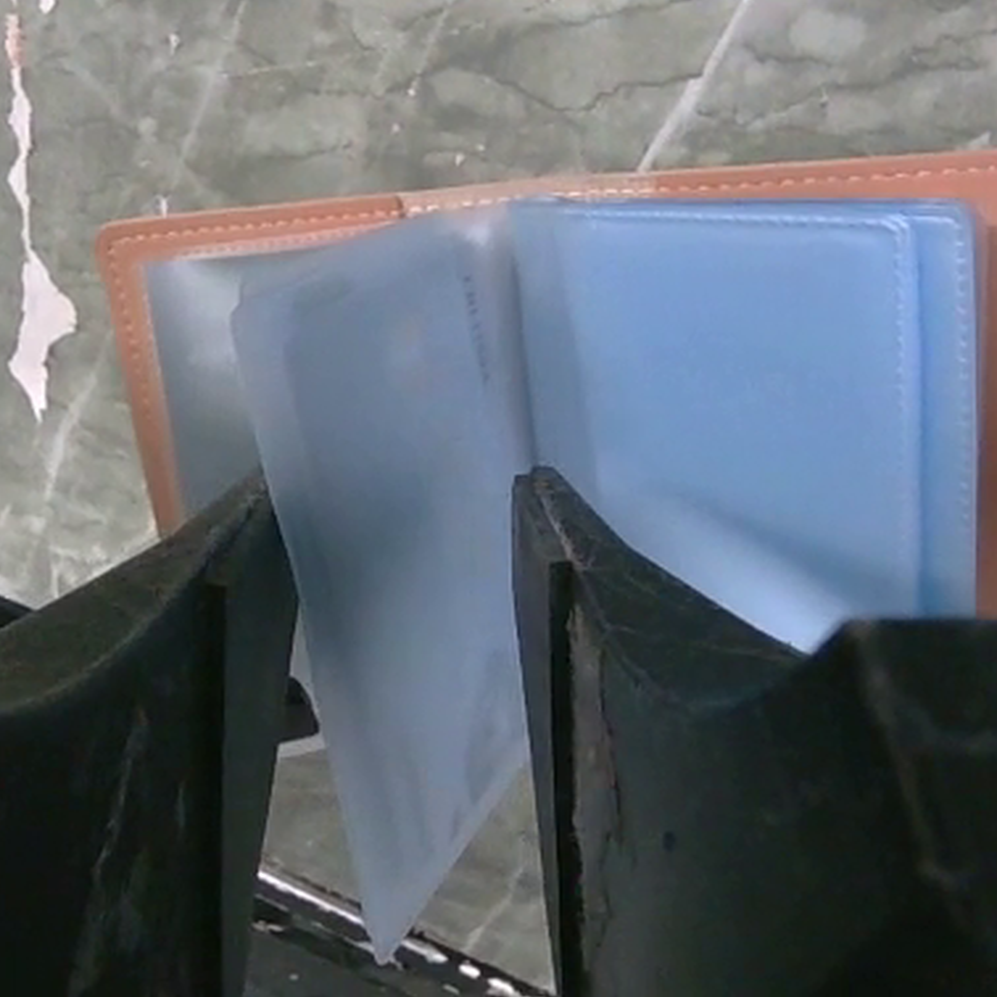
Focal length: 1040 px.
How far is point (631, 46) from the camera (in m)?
0.158
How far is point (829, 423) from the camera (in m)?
0.160
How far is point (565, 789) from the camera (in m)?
0.099
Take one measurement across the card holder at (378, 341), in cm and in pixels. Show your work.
Actual size ≈ 9.6 cm
Edge pixels: (359, 240), (482, 818)
Size in pixels = √((482 - 359)² + (818 - 240)²) = 591 px
